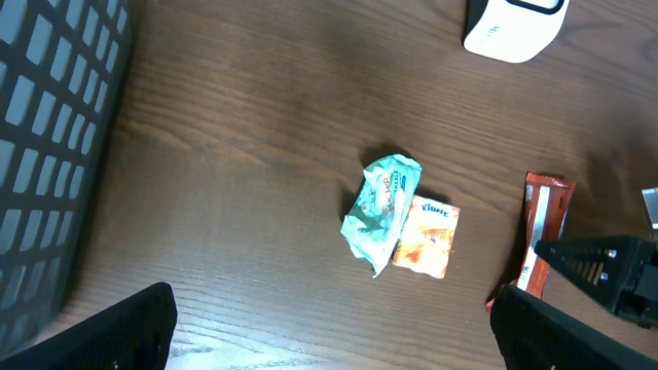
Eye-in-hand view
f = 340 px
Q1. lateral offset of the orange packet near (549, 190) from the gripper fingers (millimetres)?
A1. 248mm to the right.

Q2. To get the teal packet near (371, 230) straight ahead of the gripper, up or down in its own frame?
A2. Down.

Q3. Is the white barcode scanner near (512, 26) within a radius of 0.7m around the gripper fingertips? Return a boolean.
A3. True

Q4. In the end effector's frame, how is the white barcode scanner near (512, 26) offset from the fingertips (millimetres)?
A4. 188mm to the right; 70mm up; 312mm forward.

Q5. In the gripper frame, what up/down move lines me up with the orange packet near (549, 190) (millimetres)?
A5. 99mm down.

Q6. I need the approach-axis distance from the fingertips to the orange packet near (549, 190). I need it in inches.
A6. About 10.5in.

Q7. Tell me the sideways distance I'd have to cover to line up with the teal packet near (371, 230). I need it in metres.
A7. 0.037m to the right.

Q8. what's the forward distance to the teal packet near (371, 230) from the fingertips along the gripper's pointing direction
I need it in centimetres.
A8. About 18.8cm.

